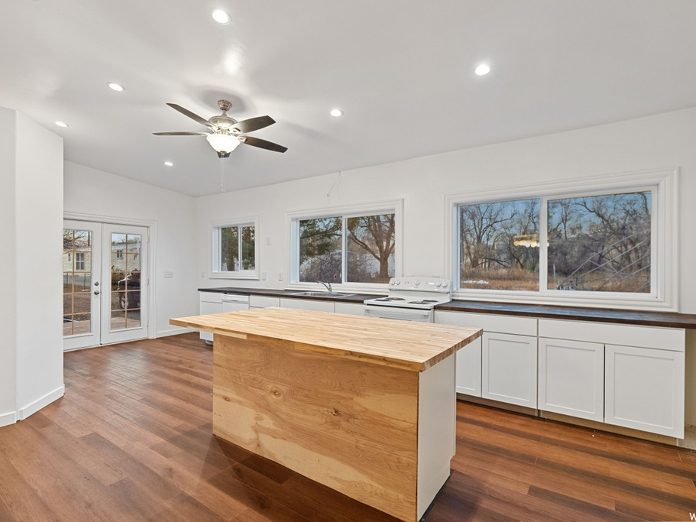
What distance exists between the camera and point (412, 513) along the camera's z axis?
5.46ft

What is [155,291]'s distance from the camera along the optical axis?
18.6 feet

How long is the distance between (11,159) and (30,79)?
67 cm

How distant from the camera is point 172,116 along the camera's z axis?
11.0ft

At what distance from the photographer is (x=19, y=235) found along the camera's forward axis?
9.24 feet

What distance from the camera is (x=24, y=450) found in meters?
2.29

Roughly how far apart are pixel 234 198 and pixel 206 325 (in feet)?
13.5

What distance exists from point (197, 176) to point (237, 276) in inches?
68.6

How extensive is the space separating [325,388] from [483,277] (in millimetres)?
2418

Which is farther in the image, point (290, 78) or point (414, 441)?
point (290, 78)

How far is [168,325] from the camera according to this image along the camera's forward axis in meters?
5.92

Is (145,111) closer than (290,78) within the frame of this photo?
No

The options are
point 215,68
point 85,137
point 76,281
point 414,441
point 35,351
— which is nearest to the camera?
point 414,441

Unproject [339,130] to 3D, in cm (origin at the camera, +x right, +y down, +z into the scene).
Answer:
(-9, -130, 343)

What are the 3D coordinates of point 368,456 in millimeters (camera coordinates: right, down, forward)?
(104, 1012, 1790)

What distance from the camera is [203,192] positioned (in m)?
5.99

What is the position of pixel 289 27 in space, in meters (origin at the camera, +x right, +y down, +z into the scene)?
(-0.36, -1.42, 2.09)

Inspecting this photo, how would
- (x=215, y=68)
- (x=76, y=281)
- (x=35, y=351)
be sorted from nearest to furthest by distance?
(x=215, y=68) < (x=35, y=351) < (x=76, y=281)

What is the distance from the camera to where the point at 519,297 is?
3.41 metres

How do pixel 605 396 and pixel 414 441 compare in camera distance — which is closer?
pixel 414 441

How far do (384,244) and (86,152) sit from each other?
400cm

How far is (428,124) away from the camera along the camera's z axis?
10.4 feet

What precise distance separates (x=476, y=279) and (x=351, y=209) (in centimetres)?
176
